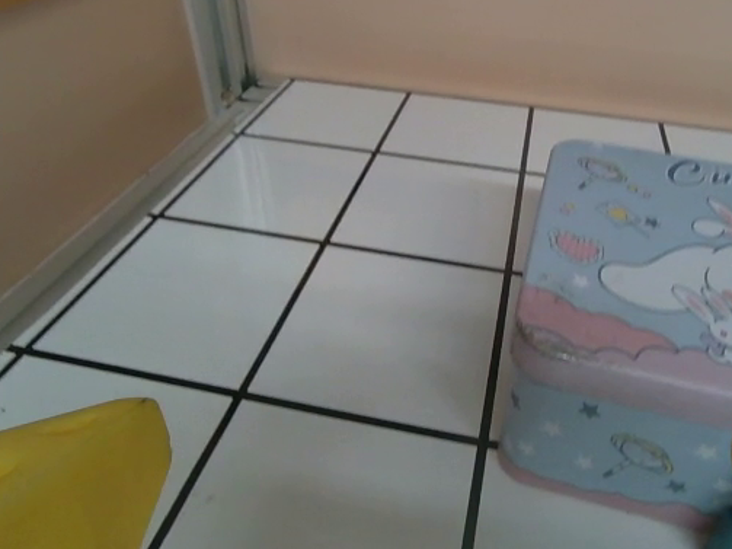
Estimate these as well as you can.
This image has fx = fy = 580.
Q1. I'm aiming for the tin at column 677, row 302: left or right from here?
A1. Right

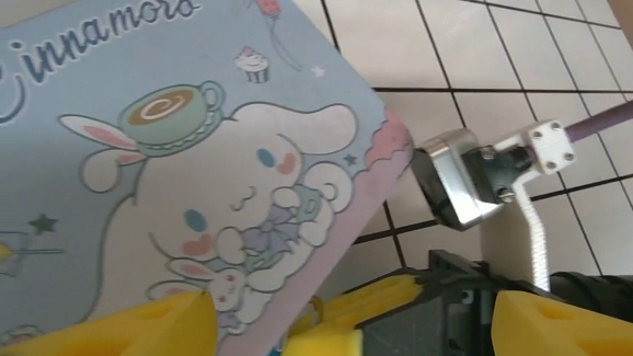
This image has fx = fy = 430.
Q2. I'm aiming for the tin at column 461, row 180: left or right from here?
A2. Right

